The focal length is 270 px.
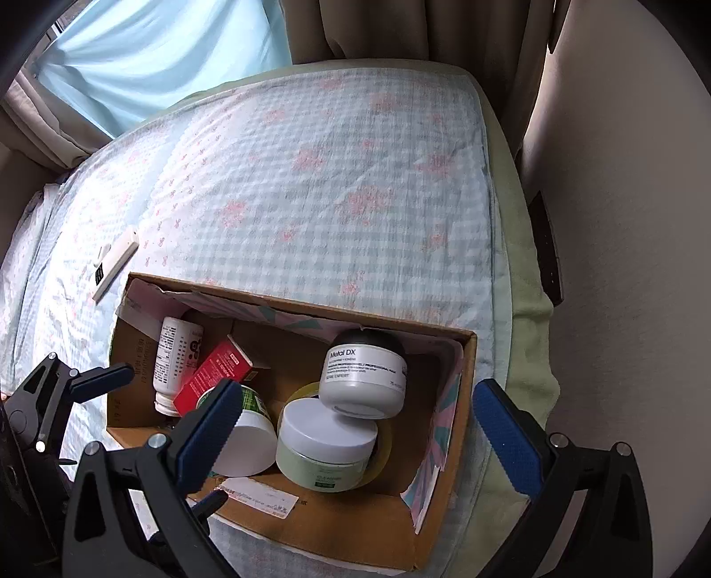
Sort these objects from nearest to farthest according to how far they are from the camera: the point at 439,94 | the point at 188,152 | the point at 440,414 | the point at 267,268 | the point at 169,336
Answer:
the point at 440,414, the point at 169,336, the point at 267,268, the point at 439,94, the point at 188,152

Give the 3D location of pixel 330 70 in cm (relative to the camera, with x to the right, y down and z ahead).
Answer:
(-4.7, -43.6, 37.1)

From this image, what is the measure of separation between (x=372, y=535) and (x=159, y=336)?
11.23 inches

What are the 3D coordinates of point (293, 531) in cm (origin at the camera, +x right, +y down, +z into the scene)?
(-4.3, 15.9, 13.7)

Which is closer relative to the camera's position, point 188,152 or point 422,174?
point 422,174

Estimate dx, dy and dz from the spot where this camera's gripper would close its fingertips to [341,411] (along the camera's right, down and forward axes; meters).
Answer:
(-0.011, 0.035, 0.042)

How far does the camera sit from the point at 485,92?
1.347ft

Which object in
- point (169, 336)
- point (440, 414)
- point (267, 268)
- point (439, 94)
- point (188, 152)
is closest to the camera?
point (440, 414)

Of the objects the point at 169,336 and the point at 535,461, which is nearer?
the point at 535,461

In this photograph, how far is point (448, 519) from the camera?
190 millimetres

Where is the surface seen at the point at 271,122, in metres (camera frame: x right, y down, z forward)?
(-0.137, -0.293, 0.356)

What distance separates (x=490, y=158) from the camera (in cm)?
28.5

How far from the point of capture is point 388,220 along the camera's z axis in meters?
0.281

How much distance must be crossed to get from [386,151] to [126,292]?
340mm

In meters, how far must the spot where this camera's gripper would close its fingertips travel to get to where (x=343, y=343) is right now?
0.046

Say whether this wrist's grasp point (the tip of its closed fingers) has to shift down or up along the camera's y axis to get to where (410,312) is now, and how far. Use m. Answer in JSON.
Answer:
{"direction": "up", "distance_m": 0.028}

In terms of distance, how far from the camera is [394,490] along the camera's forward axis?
0.204 meters

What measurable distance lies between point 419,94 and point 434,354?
38.6 centimetres

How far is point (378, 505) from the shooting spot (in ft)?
0.597

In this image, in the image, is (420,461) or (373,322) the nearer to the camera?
(373,322)

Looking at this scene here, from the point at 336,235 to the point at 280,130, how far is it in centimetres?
22.3

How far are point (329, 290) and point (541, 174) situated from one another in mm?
535

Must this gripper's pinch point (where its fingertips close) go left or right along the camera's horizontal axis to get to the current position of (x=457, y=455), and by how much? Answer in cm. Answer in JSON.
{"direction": "right", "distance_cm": 5.6}

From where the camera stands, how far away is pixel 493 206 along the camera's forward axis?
0.867 ft

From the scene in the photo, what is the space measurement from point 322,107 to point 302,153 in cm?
10.9

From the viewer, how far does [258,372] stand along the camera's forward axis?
23.8cm

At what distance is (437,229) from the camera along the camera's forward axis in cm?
27.1
